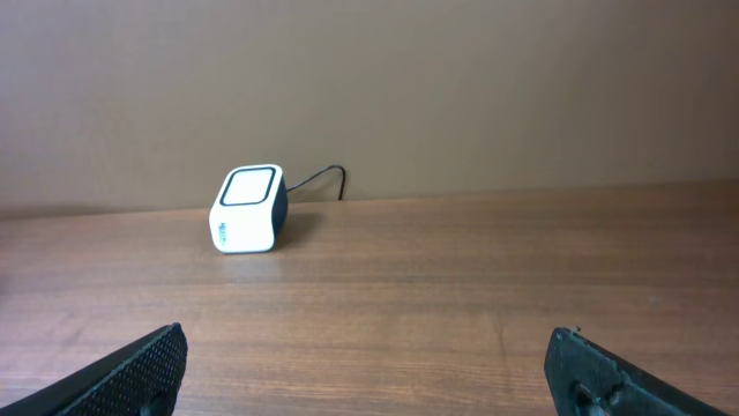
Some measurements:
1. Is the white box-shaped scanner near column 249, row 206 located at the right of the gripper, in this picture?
no
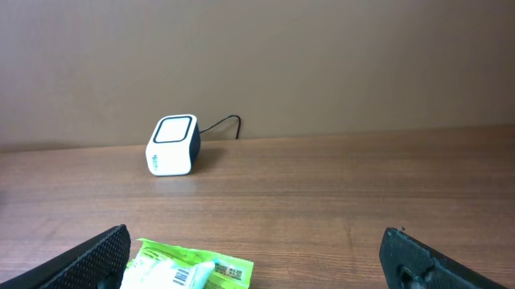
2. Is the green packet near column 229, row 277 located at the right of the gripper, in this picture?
no
